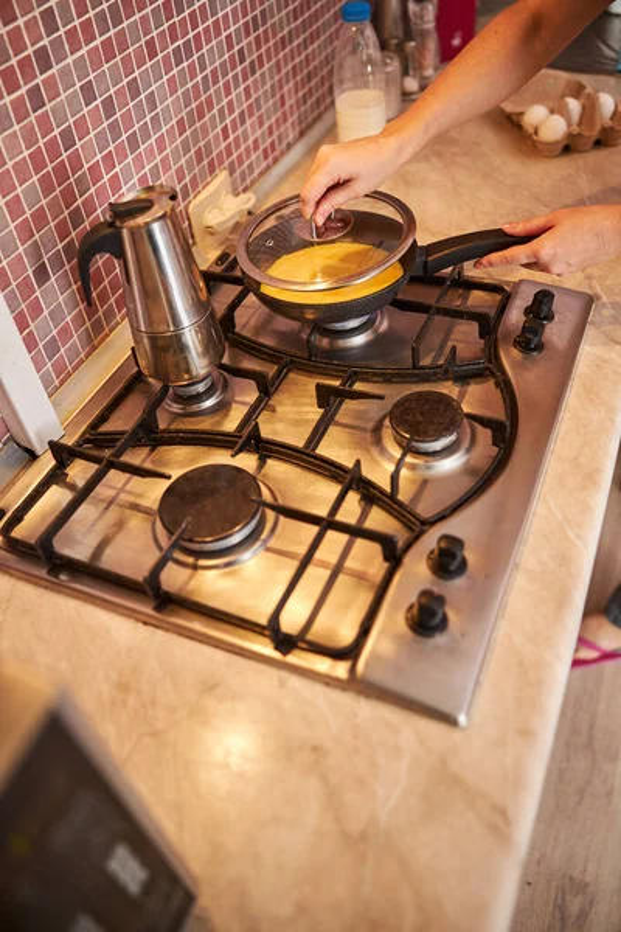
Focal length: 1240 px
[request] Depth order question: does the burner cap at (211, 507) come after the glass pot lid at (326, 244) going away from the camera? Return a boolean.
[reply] False
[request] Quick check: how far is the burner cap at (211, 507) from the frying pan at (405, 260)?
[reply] I get 378 mm.
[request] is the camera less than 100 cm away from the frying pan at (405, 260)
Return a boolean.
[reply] False
